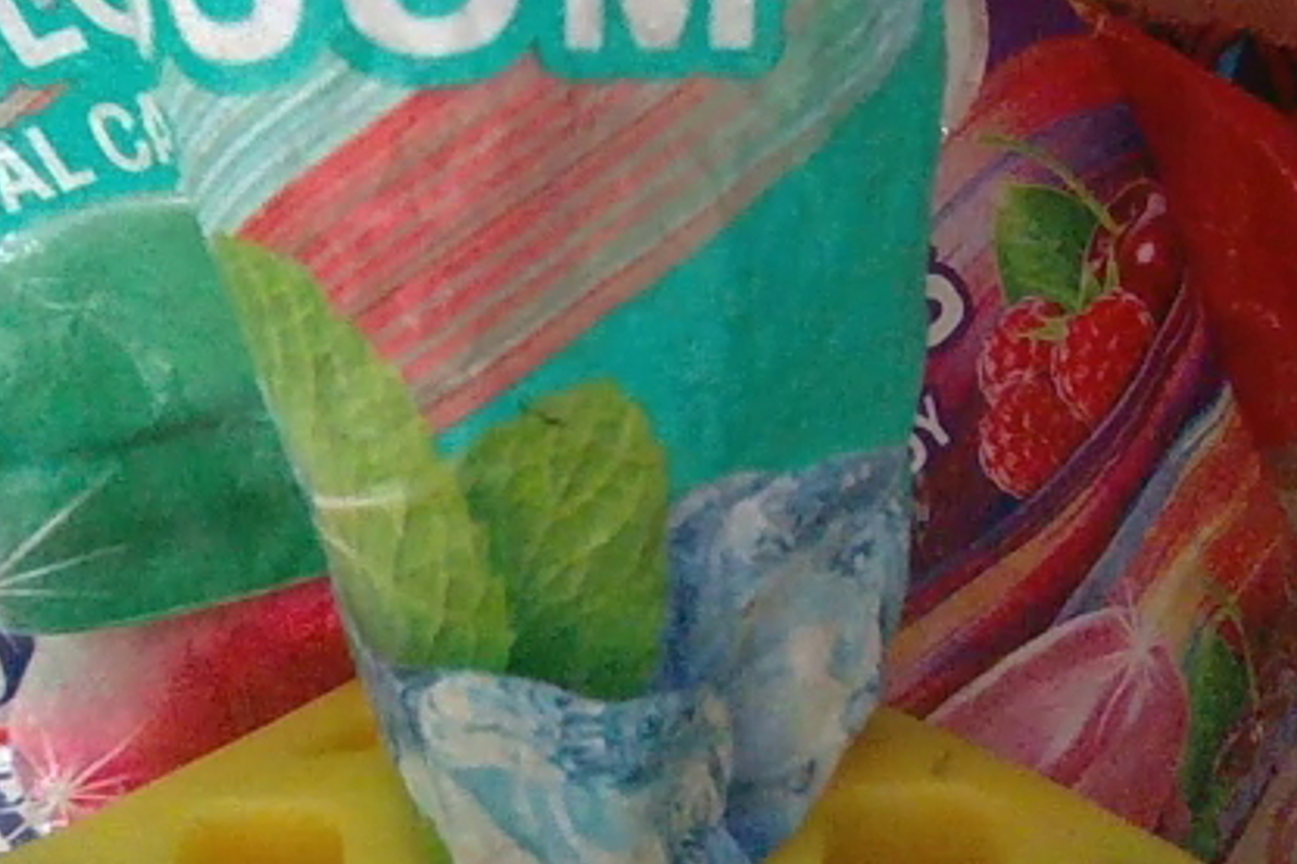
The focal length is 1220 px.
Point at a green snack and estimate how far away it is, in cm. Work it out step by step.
Pixel: (562, 481)
Opposite edges: (545, 398), (621, 697)
Span in pixels = sqrt((621 - 545)^2 + (697 - 398)^2) = 309 px
Physical span: about 1.6 cm
Distance = focal length * physical span / span in pixels = 1220 * 1.6 / 309 = 6.3 cm
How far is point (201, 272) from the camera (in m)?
0.08
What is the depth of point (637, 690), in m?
0.06
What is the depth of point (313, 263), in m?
0.06
